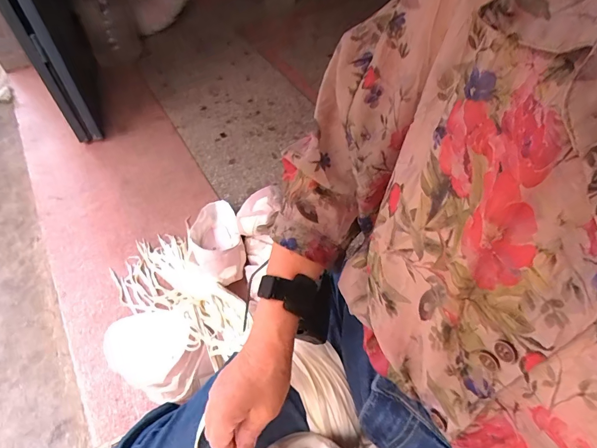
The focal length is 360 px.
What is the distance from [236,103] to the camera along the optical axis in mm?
1523

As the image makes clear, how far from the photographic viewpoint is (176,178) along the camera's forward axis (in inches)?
49.94

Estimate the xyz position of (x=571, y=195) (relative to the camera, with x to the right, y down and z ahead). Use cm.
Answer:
(11.7, -1.2, 15.5)

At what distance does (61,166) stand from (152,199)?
38.8cm

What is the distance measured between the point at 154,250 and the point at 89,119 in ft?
1.892

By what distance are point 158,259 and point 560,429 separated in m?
1.001

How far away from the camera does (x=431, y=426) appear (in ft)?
0.952

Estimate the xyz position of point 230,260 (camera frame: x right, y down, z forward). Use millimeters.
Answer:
(-173, 92, 925)

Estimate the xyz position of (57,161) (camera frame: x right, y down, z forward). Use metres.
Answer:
(-0.866, -0.226, 1.307)

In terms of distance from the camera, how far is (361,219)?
0.346 metres

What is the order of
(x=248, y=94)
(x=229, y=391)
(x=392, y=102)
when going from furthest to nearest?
(x=248, y=94), (x=229, y=391), (x=392, y=102)

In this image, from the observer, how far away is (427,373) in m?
0.220

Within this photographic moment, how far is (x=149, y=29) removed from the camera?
1857 millimetres

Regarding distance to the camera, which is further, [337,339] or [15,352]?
[15,352]

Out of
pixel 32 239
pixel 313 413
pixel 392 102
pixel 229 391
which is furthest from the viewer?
pixel 32 239

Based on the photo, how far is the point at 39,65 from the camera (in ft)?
3.563

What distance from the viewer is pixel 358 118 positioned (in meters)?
0.281

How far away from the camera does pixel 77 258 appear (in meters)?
1.043

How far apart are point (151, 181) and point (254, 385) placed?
109.7 cm

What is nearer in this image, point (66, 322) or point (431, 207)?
point (431, 207)

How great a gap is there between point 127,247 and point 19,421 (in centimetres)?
47.0

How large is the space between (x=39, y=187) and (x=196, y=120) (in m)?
0.590
